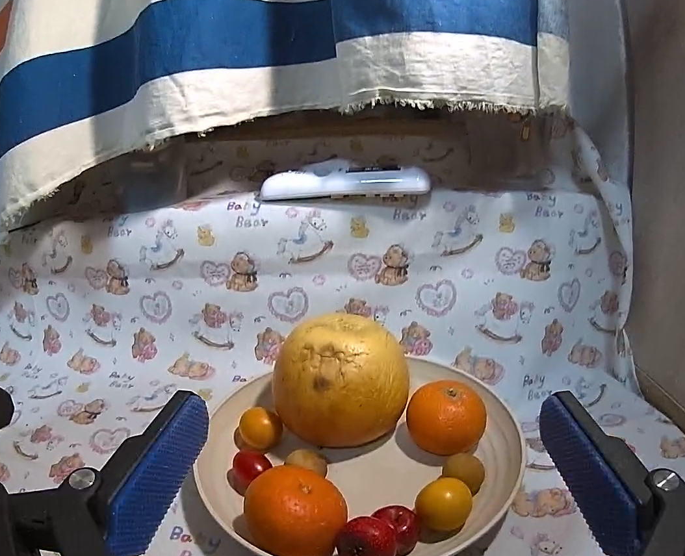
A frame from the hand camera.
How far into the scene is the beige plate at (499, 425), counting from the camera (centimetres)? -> The beige plate at (499, 425) sits about 22.4 centimetres away.
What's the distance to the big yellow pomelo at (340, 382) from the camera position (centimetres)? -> Roughly 21.2 centimetres from the viewpoint.
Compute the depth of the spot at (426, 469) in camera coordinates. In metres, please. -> That's 0.213 metres.
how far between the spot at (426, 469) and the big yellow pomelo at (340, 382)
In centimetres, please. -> Around 7.6 centimetres, point to point.
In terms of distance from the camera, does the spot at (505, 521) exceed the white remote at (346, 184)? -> No
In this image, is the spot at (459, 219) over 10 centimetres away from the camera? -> Yes
